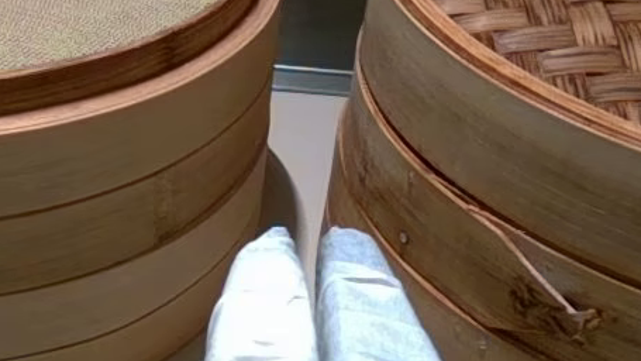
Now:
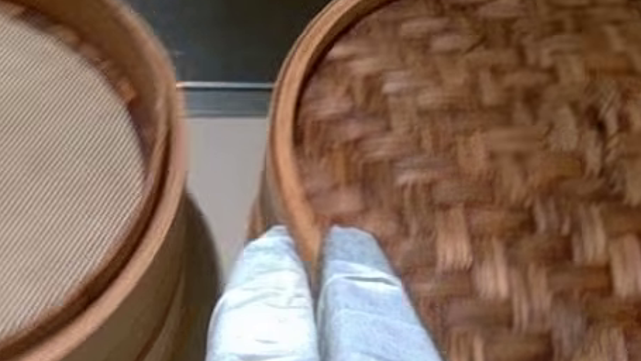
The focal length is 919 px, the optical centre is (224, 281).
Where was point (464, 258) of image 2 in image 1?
[596, 71]
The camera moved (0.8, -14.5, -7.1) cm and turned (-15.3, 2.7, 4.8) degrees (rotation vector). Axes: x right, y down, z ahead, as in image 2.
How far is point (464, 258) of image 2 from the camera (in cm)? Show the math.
Same point in image 1: (596, 71)
Lens distortion: small
With the camera's turn undone = (596, 71) rotated by (15.3, -2.7, -4.8) degrees = (553, -237)
Disparity in y = -237 - 258 = -495 px
Pixels from centre = -237 - 281 = -518 px
Depth = (focal length * move down - pixels from centre * move ahead) / disparity = (919 * (-14.5) - (-518) * (-7.1)) / (-495) = (-13325.5 - 3677.8) / (-495) = -17003.3 / (-495) = 34.4 cm
